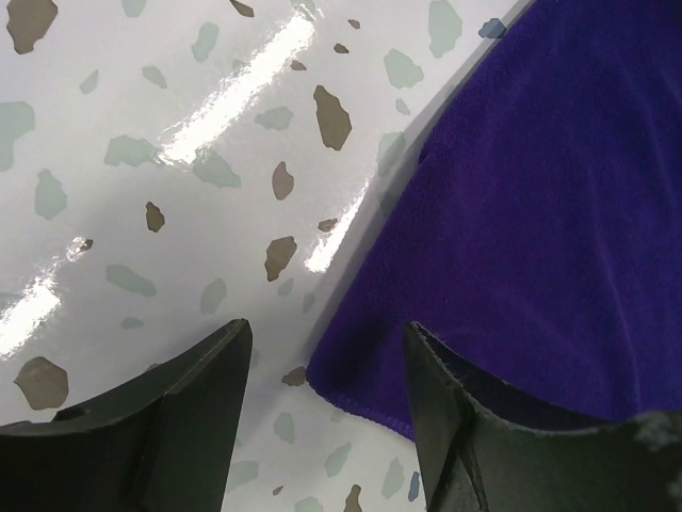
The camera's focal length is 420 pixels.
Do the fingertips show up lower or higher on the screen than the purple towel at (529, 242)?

lower

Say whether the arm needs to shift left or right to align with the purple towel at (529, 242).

right

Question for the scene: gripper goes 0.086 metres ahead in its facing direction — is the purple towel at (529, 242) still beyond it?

nope

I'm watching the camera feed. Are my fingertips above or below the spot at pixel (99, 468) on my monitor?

above

